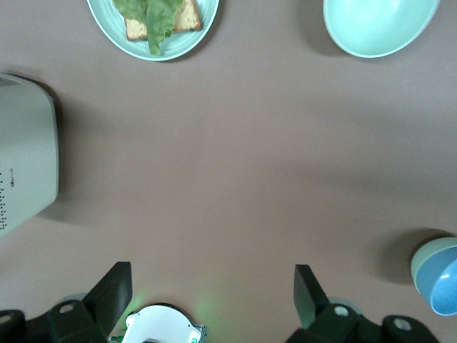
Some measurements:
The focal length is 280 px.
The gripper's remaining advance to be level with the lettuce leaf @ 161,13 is 9.6 inches.
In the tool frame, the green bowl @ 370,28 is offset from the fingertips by 8.1 inches right, 9.7 inches up and 9.6 inches forward.
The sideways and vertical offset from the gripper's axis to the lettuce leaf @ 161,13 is 3.4 inches left and 10.5 inches up.
